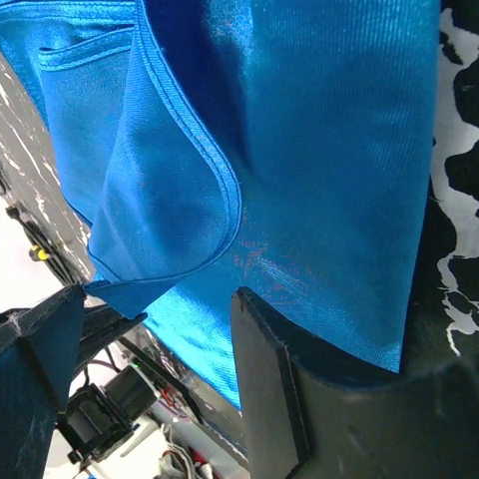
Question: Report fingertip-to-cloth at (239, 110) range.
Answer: 67 millimetres

